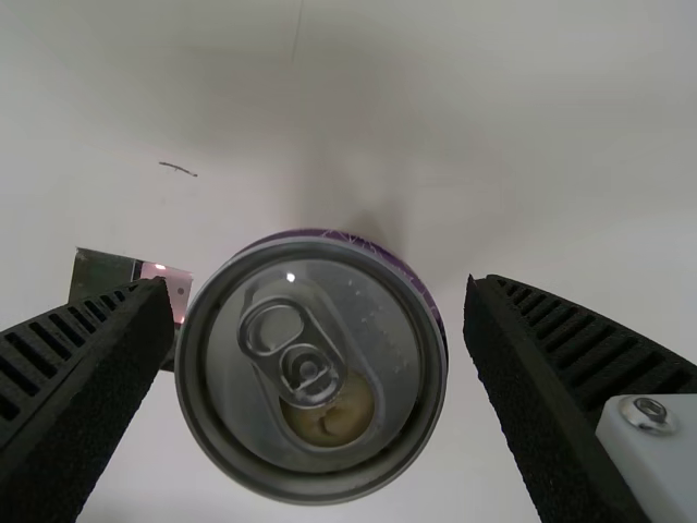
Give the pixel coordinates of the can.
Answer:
(310, 372)

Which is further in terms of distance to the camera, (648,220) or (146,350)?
(648,220)

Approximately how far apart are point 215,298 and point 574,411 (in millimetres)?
111

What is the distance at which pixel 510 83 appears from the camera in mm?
228

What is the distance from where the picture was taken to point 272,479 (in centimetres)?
13.9

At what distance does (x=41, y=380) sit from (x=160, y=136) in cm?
19.7

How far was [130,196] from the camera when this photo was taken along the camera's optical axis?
0.24 meters

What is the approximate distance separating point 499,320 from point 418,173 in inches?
5.95

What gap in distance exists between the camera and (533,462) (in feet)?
0.25

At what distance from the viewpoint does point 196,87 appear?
23.7 cm

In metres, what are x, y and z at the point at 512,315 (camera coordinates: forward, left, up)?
(0.096, -0.036, -0.012)

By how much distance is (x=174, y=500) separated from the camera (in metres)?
0.25

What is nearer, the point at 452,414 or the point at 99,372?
the point at 99,372

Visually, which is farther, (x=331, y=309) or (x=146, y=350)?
(x=331, y=309)

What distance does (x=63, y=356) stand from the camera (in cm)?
8.2

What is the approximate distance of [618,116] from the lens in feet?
0.74

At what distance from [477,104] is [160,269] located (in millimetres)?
199

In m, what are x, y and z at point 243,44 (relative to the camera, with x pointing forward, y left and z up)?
(0.235, 0.059, 0.120)
